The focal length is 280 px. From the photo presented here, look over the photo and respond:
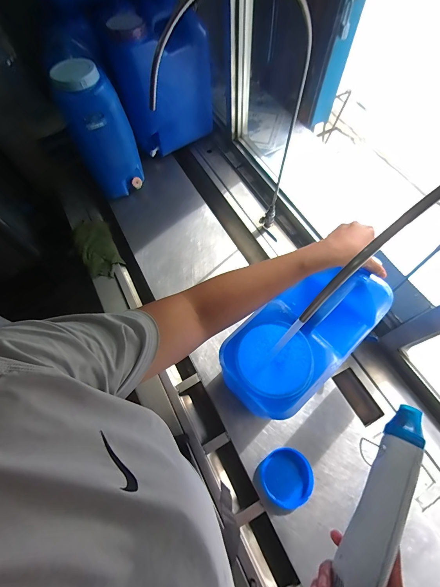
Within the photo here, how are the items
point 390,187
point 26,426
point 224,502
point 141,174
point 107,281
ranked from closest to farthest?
1. point 26,426
2. point 224,502
3. point 107,281
4. point 141,174
5. point 390,187

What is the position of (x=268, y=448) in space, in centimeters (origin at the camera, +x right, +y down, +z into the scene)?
(12.7, 40.2, 72.0)

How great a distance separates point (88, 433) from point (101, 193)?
1088 mm

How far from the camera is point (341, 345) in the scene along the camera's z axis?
0.474 meters

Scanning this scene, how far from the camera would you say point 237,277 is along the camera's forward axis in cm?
38.7

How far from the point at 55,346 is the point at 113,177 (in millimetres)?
943

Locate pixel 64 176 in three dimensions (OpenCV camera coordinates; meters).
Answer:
(-0.585, -0.442, 1.042)

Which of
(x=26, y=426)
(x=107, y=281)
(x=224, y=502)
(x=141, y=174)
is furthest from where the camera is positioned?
(x=141, y=174)

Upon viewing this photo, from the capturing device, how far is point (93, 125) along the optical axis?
31.69 inches

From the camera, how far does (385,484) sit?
11.70 inches

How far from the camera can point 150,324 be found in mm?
308

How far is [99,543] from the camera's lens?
18.8 centimetres

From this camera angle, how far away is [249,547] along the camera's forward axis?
2.115 ft

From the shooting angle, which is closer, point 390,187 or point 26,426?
point 26,426

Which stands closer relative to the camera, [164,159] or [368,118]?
[164,159]

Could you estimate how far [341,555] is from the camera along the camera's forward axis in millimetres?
289

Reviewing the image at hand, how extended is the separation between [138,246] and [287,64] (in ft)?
3.136

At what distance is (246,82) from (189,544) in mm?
1166

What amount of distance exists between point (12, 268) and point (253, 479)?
123.4 cm

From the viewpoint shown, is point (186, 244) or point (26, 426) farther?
point (186, 244)

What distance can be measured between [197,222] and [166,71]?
0.464 metres

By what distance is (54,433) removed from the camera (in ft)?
0.638

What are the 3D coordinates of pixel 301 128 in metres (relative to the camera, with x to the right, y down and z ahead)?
(0.359, -0.729, 1.222)
